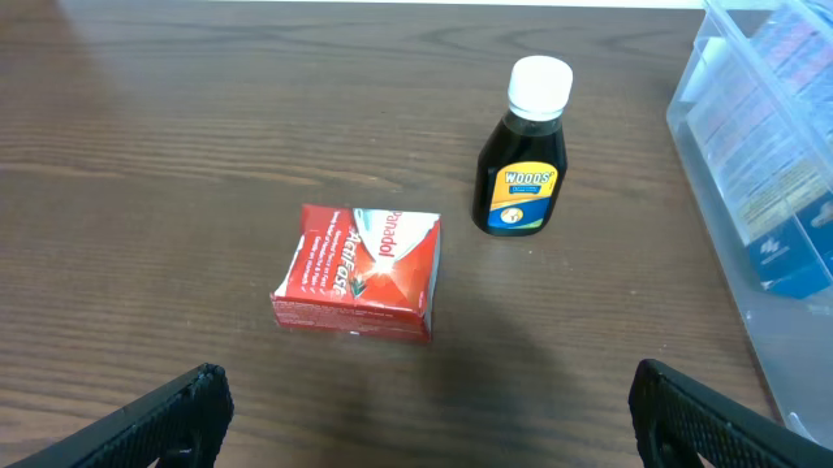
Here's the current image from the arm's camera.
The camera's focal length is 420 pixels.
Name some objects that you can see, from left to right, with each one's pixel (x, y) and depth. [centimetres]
1. red medicine box: [368, 272], 22.4 cm
2. dark bottle: [522, 167], 23.7 cm
3. clear plastic container: [750, 113], 24.9 cm

